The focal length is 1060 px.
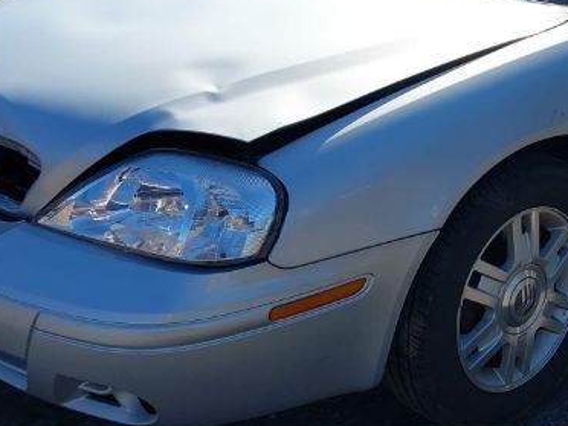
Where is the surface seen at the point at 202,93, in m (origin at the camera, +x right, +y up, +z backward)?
(-0.18, 0.27, -2.45)

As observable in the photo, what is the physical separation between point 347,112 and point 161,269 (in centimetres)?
53

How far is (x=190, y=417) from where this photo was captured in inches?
94.7

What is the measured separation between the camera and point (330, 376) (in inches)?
97.5

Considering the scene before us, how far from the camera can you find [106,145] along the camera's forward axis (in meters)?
2.41

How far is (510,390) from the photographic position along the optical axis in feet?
9.29

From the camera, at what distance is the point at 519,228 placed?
2.66 metres

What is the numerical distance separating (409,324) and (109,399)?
70cm

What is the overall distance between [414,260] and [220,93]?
584 millimetres

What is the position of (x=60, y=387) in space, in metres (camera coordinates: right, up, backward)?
(-0.48, -0.37, -2.43)

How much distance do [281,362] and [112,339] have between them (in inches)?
14.4

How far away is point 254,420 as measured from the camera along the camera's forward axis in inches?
119

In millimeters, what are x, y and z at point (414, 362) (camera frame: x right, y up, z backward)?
(316, -360, -2578)

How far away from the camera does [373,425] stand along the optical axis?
296 centimetres

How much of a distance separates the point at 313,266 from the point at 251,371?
268 millimetres

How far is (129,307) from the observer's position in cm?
227

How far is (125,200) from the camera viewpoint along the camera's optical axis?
2372 millimetres
